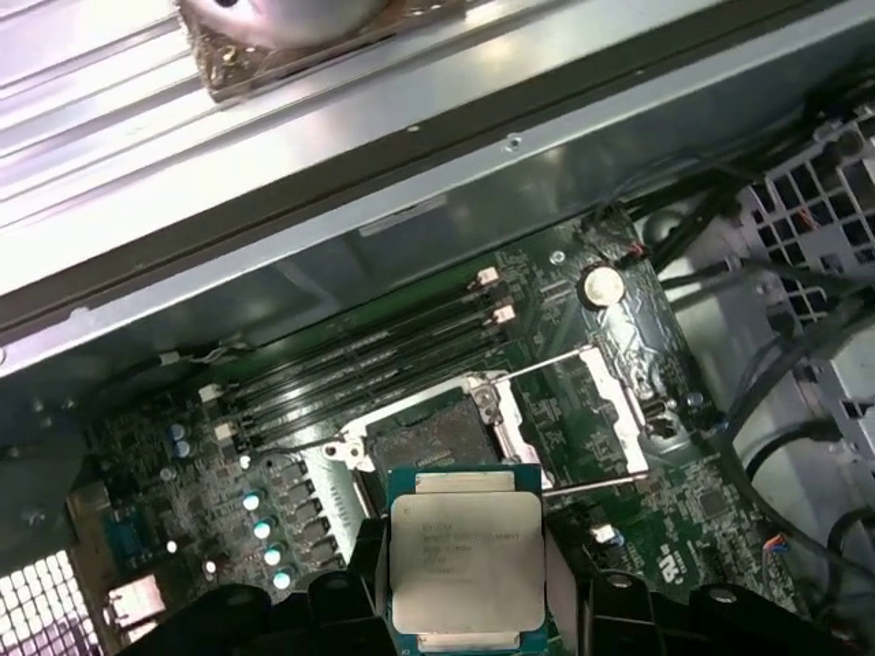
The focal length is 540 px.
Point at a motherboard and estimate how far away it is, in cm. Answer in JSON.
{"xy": [539, 351], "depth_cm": 27.9}
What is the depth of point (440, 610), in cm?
14.9
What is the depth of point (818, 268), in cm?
25.8
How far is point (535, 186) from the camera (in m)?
0.206
